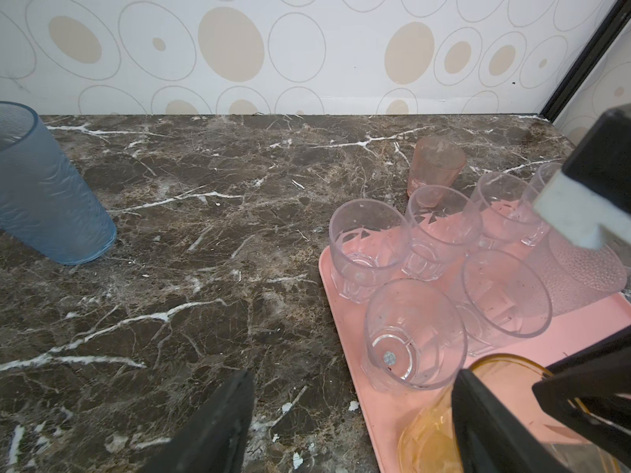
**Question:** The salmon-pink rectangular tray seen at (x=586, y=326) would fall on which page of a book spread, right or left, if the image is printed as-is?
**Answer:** right

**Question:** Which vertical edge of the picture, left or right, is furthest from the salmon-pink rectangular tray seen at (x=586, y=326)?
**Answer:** left

